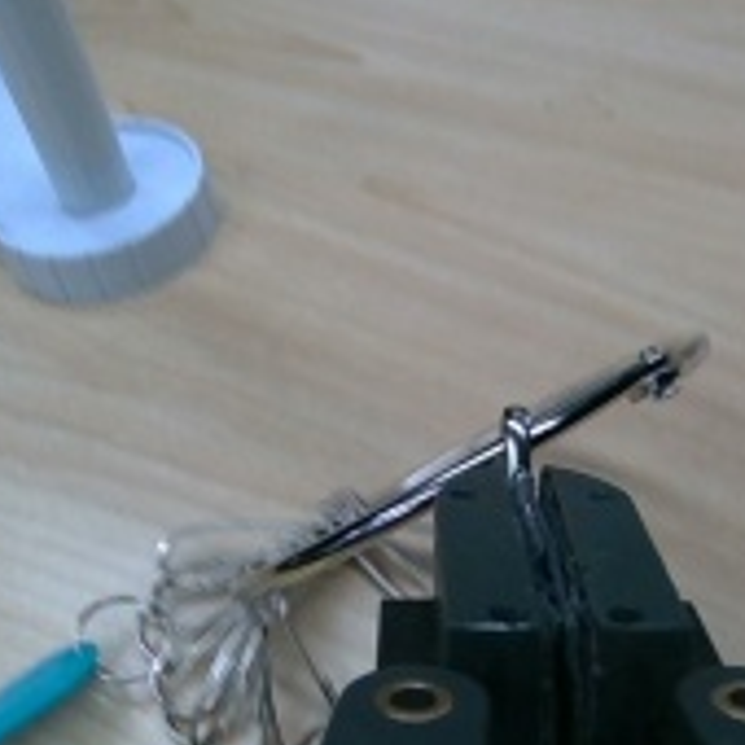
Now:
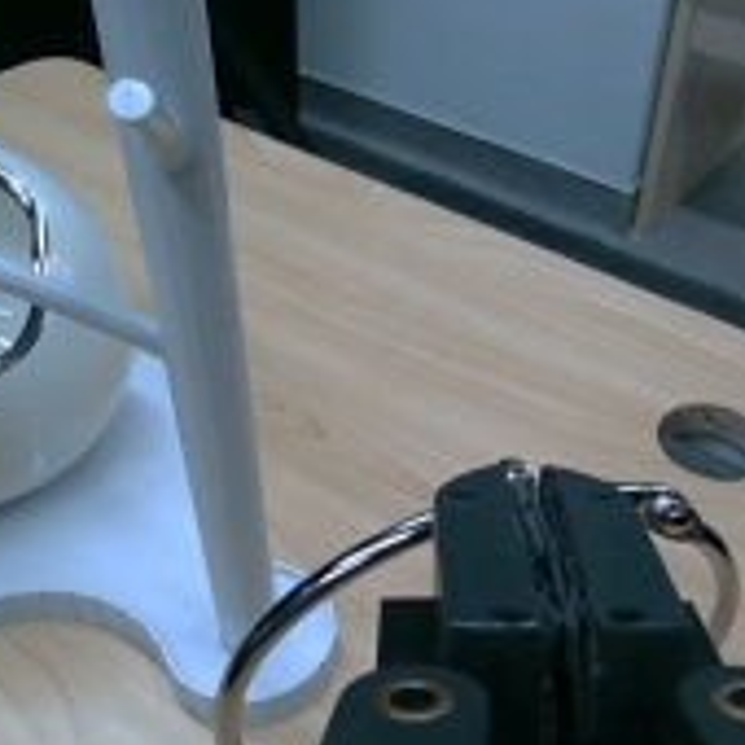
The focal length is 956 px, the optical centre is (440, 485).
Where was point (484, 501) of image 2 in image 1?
on the gripper
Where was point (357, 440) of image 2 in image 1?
[227, 15]
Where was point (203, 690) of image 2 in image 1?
[45, 252]
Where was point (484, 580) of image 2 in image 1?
on the gripper
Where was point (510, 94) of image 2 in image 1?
out of view
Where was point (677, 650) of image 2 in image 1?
on the gripper
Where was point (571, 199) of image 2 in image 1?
out of view
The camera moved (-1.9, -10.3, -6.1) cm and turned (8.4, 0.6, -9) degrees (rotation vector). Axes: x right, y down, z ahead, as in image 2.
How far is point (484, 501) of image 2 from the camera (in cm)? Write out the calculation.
In image 1: it moves with the camera, so can't triangulate
Depth by eye ~ 11.4 cm
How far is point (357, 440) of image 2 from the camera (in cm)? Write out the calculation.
In image 1: (227, 15)
Lens distortion: small
Corrected for the turn = (227, 15) rotated by (-8.4, -0.6, 9) degrees = (291, 151)
Disparity in y = 151 - 440 = -289 px
Pixels from centre = 151 - 485 = -334 px
Depth = (focal length * move down - pixels from centre * move ahead) / disparity = (956 * (-10.3) - (-334) * (-6.1)) / (-289) = (-9846.8 - 2037.4) / (-289) = -11884.2 / (-289) = 41.1 cm
